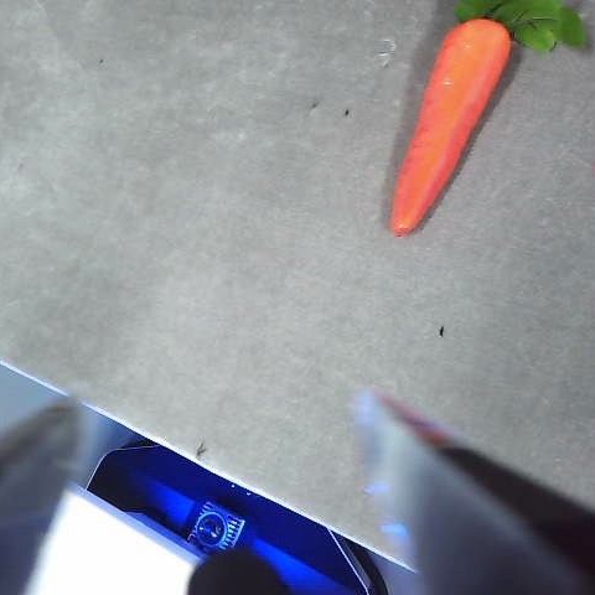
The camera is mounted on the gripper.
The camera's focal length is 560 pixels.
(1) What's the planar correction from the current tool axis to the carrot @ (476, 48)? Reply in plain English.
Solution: 15.3 centimetres to the right and 8.9 centimetres up, then it's aligned.
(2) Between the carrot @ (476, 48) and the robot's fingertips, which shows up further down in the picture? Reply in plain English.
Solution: In the picture, the robot's fingertips appear further down.
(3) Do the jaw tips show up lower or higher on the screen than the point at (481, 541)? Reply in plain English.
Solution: The jaw tips are higher in the camera image.
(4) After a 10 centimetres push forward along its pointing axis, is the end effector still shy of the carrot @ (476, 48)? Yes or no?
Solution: yes
